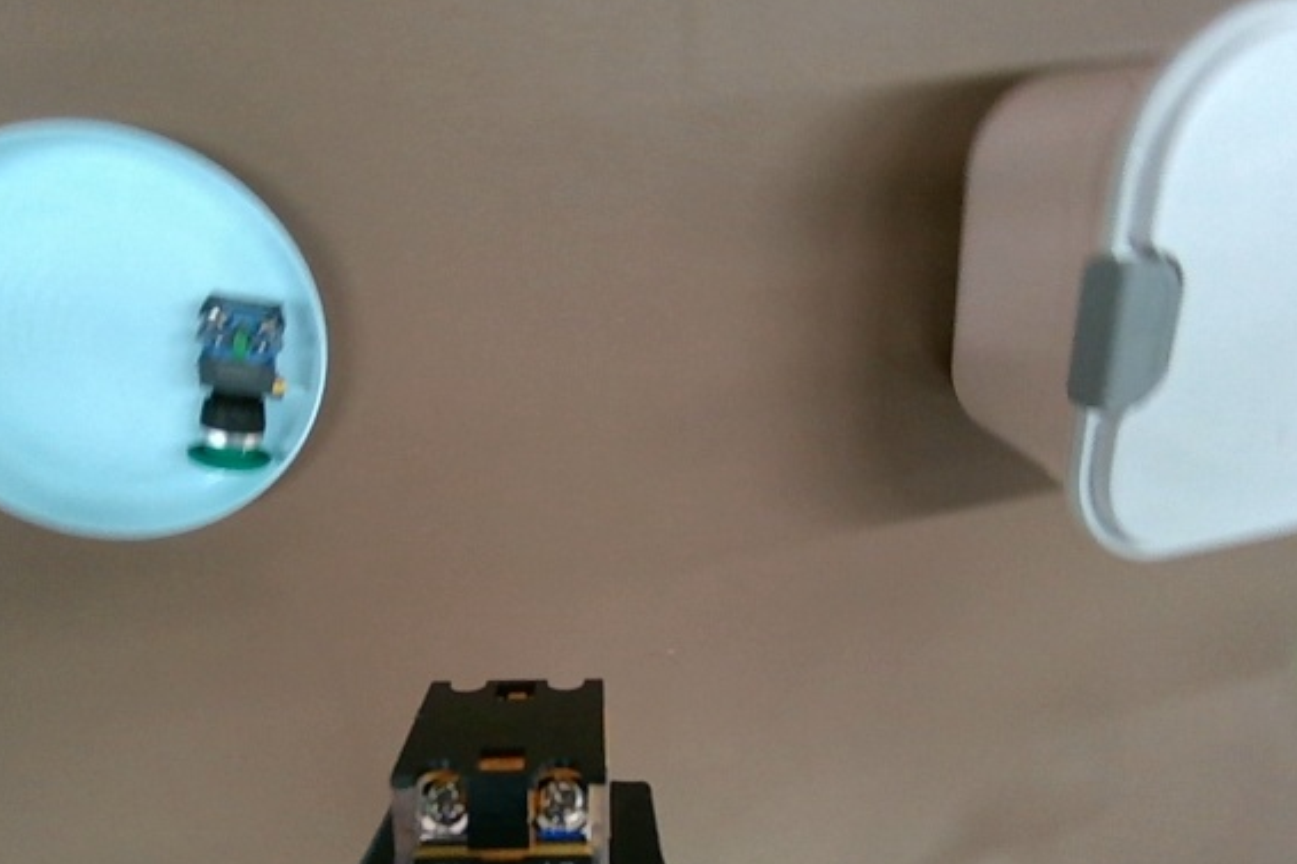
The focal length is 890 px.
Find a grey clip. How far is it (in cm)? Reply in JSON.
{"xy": [1130, 294], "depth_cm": 34.7}
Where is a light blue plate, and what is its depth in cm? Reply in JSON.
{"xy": [46, 260], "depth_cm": 38.7}
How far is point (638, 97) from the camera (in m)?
0.42
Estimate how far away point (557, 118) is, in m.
0.42
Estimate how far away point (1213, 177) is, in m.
0.34
